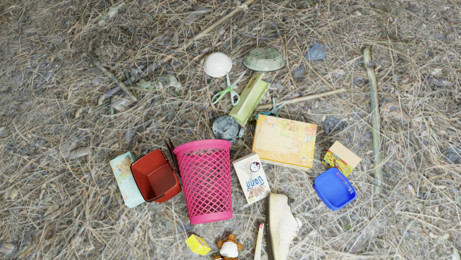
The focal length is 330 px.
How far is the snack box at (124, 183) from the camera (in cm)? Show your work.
Edge pixels: (119, 155), (138, 205)
Physical size: about 17.5 cm
Apparent size = sqrt((138 - 119)^2 + (205 - 155)^2) = 53 px
Depth = focal length * physical size / apparent size = 330 * 17.5 / 53 = 109.0 cm
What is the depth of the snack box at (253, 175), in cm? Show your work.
Edge pixels: (243, 156), (260, 199)
Physical size: about 14.4 cm
Apparent size = sqrt((260 - 243)^2 + (199 - 156)^2) = 46 px
Depth = focal length * physical size / apparent size = 330 * 14.4 / 46 = 103.3 cm
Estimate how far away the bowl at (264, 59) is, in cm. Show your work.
Edge pixels: (242, 62), (285, 62)
Physical size: about 15.4 cm
Apparent size = 285 - 242 = 43 px
Depth = focal length * physical size / apparent size = 330 * 15.4 / 43 = 118.2 cm
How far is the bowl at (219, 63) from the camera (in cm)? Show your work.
Edge pixels: (203, 64), (232, 64)
Physical size: about 11.0 cm
Apparent size = 232 - 203 = 29 px
Depth = focal length * physical size / apparent size = 330 * 11.0 / 29 = 125.2 cm
